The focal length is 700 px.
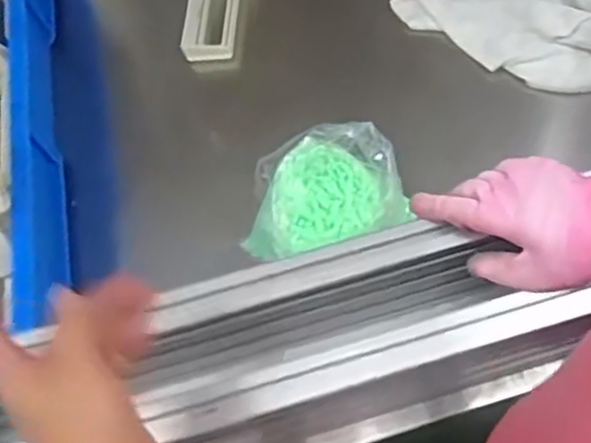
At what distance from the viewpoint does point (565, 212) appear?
456 mm

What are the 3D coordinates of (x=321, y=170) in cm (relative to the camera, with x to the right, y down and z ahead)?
(2.4, -4.5, 60.7)

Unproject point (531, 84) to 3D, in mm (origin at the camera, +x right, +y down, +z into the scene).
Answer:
(245, -142, 691)

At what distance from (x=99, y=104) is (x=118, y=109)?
0.087 feet

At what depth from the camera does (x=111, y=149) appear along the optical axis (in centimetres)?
85.3

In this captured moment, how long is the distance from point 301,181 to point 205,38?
0.953 ft

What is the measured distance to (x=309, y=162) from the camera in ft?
1.988

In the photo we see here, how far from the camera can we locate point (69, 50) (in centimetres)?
87.9

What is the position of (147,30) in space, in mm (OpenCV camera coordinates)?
(-196, -262, 981)

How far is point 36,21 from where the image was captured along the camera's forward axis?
80.7 centimetres

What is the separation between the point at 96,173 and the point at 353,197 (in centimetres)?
35.1

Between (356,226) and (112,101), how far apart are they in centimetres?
44.9

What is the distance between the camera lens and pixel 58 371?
1.238 feet

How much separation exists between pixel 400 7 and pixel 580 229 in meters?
0.405

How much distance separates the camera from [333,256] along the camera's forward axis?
0.524m

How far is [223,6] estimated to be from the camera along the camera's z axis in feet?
2.739

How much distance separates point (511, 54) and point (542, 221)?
0.993 feet

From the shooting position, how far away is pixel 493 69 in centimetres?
70.6
